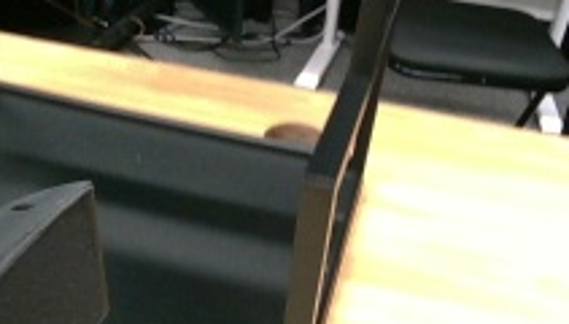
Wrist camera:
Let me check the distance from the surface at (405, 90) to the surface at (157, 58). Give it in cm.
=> 81.8 centimeters.
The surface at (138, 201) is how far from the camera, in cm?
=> 33.1 centimeters.
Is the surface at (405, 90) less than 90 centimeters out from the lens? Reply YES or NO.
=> NO.
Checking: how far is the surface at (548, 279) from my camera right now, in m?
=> 0.321 meters.
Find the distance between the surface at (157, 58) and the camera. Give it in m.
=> 1.890 meters.
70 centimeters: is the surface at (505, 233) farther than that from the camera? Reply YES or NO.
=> NO.
